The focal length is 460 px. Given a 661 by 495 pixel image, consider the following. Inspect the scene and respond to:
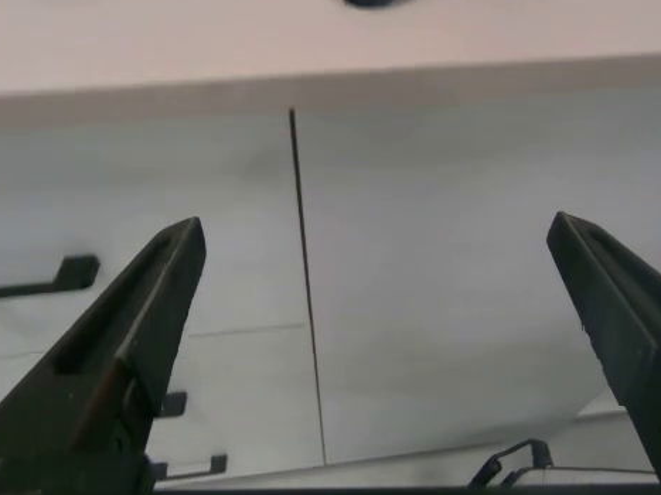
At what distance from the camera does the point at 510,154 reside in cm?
27.4

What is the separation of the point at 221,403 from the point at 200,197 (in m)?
0.311

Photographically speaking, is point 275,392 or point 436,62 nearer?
point 436,62

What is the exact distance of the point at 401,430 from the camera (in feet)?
2.187

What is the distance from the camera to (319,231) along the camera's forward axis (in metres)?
0.307

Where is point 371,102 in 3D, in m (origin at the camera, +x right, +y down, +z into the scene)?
(0.020, -0.069, 0.221)

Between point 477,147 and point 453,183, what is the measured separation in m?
0.029

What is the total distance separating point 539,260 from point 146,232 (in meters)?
0.294

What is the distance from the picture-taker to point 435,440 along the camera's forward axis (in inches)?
28.77

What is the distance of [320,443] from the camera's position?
2.167 ft

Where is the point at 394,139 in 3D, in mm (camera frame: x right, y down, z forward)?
(35, -60, 255)

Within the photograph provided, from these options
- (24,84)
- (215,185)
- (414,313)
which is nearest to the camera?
(24,84)

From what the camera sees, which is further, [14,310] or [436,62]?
[14,310]

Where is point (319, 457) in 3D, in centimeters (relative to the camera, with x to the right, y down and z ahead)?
(-1.8, 32.9, 71.8)

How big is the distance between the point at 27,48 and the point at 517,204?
0.285 meters

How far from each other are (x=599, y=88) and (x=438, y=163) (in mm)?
90

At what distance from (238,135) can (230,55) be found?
1.90 inches

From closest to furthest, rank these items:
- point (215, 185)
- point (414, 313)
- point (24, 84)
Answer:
point (24, 84) < point (215, 185) < point (414, 313)

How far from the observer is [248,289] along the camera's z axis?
13.75 inches

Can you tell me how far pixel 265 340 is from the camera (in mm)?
410

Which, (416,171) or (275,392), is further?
(275,392)

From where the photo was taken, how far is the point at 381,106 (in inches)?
9.35

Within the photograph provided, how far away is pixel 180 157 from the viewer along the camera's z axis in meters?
0.249
